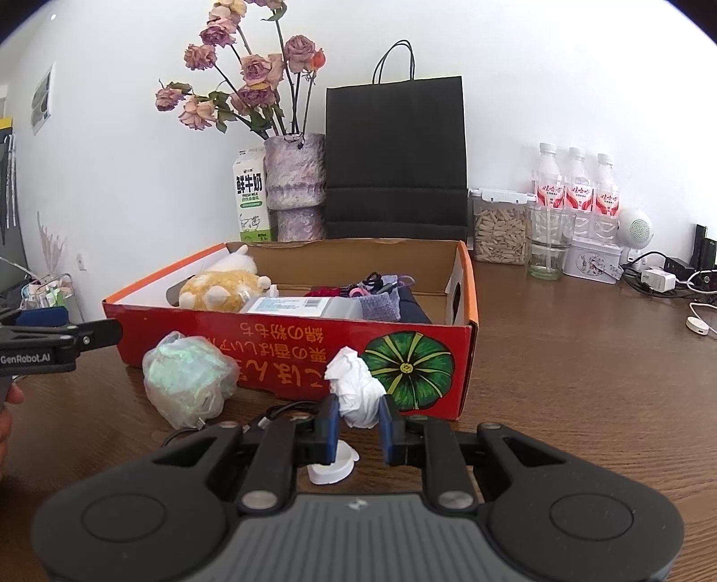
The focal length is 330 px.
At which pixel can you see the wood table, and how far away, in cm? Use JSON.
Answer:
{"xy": [583, 381], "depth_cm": 22.8}

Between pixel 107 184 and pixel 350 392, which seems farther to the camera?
pixel 107 184

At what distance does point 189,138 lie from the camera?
0.72 m

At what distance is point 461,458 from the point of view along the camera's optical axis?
71mm

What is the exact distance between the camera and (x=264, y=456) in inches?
2.78

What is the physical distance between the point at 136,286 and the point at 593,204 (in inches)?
28.19

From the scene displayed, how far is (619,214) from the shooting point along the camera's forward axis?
18.45 inches

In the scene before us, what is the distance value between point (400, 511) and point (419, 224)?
0.54 metres

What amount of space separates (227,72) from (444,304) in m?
0.77

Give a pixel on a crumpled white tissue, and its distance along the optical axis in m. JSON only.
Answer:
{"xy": [356, 388], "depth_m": 0.127}

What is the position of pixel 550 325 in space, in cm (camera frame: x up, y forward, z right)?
(-0.2, 31.9, 20.7)

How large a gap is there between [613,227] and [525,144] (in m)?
0.23

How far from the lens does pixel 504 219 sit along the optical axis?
1.626ft

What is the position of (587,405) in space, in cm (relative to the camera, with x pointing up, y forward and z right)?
(-6.1, 20.2, 17.1)

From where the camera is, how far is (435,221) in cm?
53.1

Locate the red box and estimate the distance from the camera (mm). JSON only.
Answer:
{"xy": [287, 345], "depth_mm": 207}

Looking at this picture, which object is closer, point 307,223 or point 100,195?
point 307,223

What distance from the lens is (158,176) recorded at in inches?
31.66

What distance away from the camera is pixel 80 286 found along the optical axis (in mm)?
1206

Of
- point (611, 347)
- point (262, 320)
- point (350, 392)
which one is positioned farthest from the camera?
point (611, 347)
